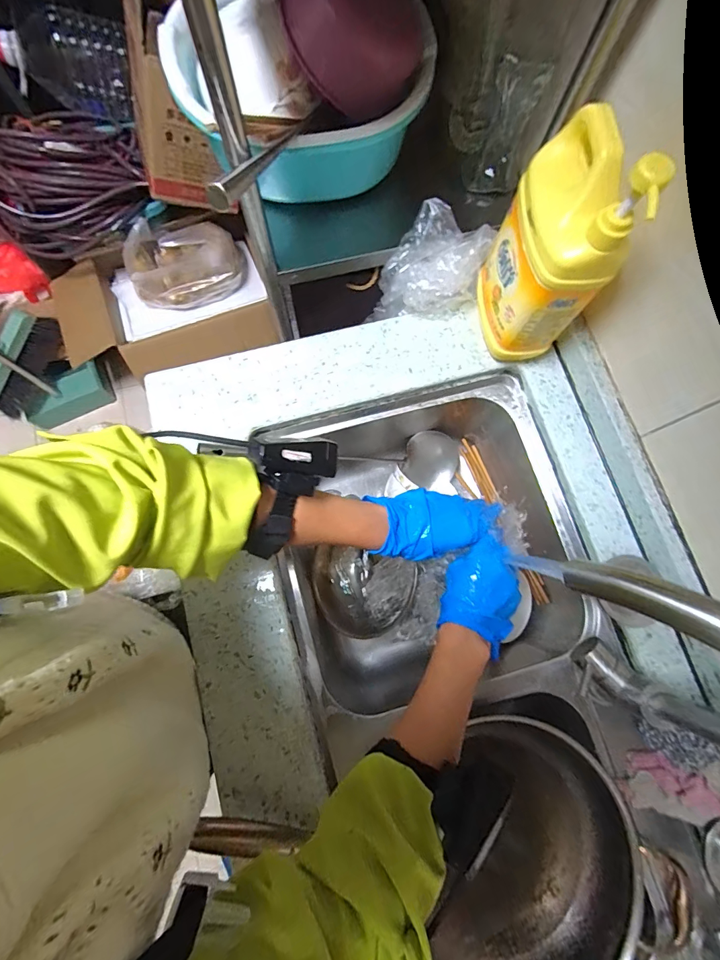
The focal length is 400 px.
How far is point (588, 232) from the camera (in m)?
0.388
